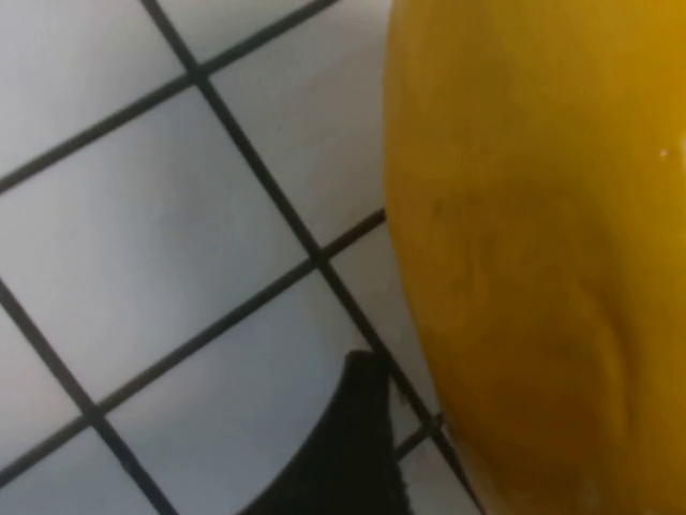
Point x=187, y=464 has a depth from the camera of 5.0 inches.
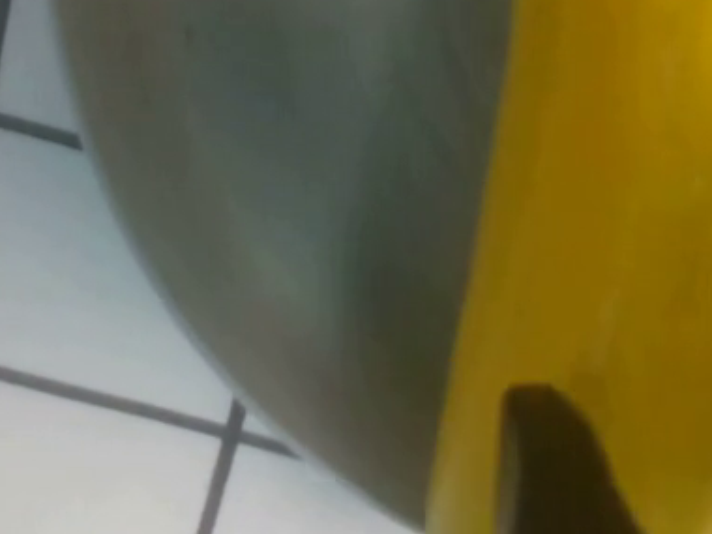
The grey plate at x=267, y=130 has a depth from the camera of 6.8 inches.
